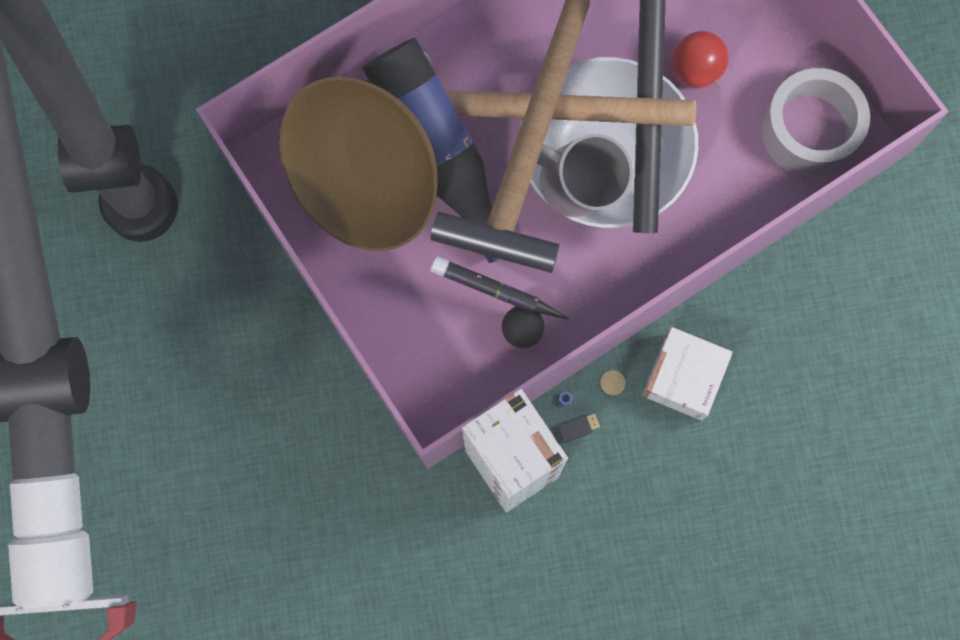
depth at the bowl at (359, 163) - 1.39 metres.
Euclidean the bottle at (439, 126)–the bowl at (359, 163) - 0.10 metres.
camera depth of the marker at (492, 287) - 1.36 metres.
depth to the bottle at (439, 126) - 1.34 metres.
the point at (853, 80) → the marker at (492, 287) length - 0.45 metres.
the point at (901, 99) distance from viewpoint - 1.39 metres.
the point at (853, 80) depth from viewpoint - 1.46 metres.
